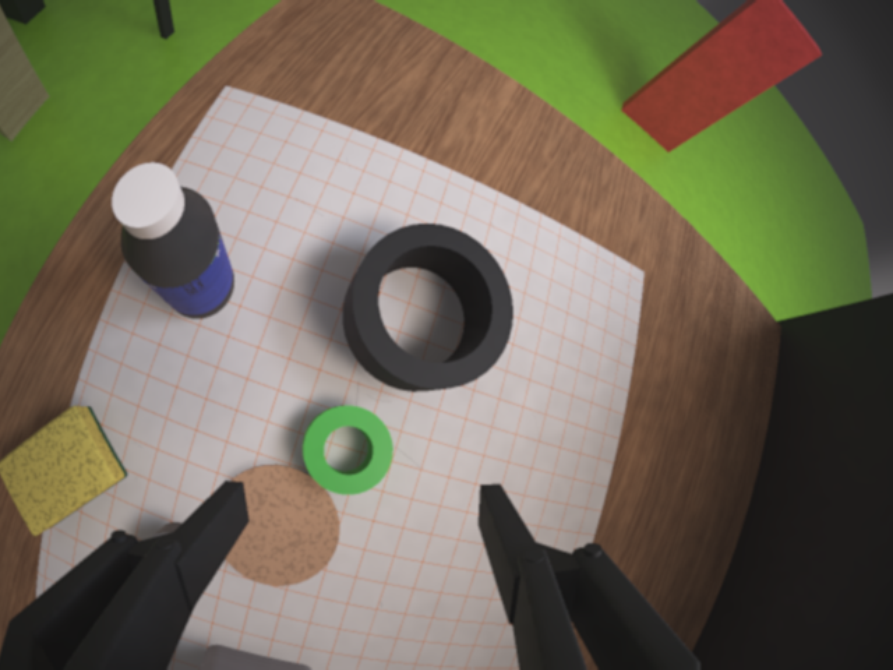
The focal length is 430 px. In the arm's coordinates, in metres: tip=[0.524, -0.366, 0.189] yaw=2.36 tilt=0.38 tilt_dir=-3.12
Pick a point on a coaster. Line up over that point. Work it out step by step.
Coaster: at (285, 526)
Going straight down, the gripper lands at: (324, 460)
Error right in the picture ≈ -0.026 m
Error up in the picture ≈ -0.049 m
Picture right, in the arm's axes = (cos(yaw), sin(yaw)) = (cos(2.36), sin(2.36)) = (-0.710, 0.704)
Picture up, in the arm's axes = (-sin(yaw), cos(yaw)) = (-0.704, -0.710)
Move = error right × picture right + error up × picture up = -0.026 × (-0.710, 0.704) + (-0.049) × (-0.704, -0.710) = (0.053, 0.016) m
Goal = tip + move = (0.524, -0.366) + (0.053, 0.016) = (0.577, -0.350) m
Distance to move = √(0.053² + 0.016²) = 0.055 m
Lined up already (within 0.02 m)? 0.055 ≥ 0.02, so no
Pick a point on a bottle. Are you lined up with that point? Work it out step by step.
Bottle: at (173, 240)
Going straight down, the gripper lands at: (324, 460)
Error right in the picture ≈ -0.079 m
Error up in the picture ≈ 0.104 m
Picture right, in the arm's axes = (cos(yaw), sin(yaw)) = (cos(2.36), sin(2.36)) = (-0.710, 0.704)
Picture up, in the arm's axes = (-sin(yaw), cos(yaw)) = (-0.704, -0.710)
Move = error right × picture right + error up × picture up = -0.079 × (-0.710, 0.704) + 0.104 × (-0.704, -0.710) = (-0.017, -0.129) m
Goal = tip + move = (0.524, -0.366) + (-0.017, -0.129) = (0.507, -0.495) m
Distance to move = √((-0.017)² + (-0.129)²) = 0.130 m
Lined up (within 0.02 m)? 0.130 ≥ 0.02, so no
